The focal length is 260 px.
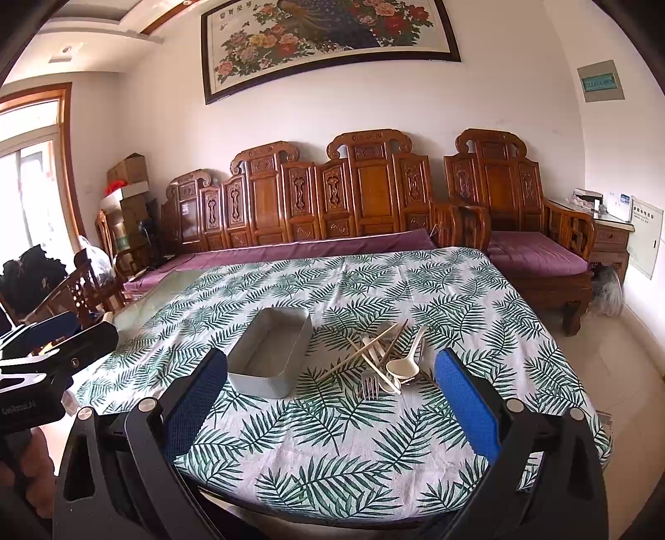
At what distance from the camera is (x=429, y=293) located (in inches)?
24.67

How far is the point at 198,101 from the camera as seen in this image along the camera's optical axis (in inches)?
56.87

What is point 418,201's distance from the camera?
4.656 feet

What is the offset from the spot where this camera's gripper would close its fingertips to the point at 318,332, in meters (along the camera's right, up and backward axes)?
(-0.028, -0.077, -0.422)

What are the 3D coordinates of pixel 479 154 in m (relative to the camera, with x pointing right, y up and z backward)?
(0.917, 0.778, -1.249)

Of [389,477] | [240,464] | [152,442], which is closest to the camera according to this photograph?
[152,442]

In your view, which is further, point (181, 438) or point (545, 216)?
point (545, 216)

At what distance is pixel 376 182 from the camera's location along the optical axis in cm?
144.6

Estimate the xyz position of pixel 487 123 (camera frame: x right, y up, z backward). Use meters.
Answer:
(1.013, 1.018, -1.191)

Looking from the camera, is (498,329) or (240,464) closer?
(240,464)

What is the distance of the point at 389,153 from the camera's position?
1.381m

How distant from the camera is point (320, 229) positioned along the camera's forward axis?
5.203ft

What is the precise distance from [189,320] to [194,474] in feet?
1.635

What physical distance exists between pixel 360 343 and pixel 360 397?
0.448 ft

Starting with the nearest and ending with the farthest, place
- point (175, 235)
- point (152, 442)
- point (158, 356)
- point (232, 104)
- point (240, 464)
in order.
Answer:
point (152, 442) < point (240, 464) < point (158, 356) < point (232, 104) < point (175, 235)

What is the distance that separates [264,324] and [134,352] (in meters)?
0.410

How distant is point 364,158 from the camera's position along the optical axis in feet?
4.677

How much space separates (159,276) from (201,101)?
1.382 m

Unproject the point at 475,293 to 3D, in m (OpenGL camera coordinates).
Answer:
(0.375, -0.035, -0.588)

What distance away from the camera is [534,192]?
1.199 m

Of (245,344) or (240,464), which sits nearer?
(240,464)

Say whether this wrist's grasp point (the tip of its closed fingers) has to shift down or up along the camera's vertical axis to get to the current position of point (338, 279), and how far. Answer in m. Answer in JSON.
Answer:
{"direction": "up", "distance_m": 0.040}

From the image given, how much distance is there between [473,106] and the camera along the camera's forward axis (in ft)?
3.838

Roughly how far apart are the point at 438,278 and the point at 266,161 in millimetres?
1383

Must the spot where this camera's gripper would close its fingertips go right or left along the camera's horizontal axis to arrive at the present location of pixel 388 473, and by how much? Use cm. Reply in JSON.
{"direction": "right", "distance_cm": 7.1}

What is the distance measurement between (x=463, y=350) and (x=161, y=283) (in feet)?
3.843

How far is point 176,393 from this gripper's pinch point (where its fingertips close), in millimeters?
79
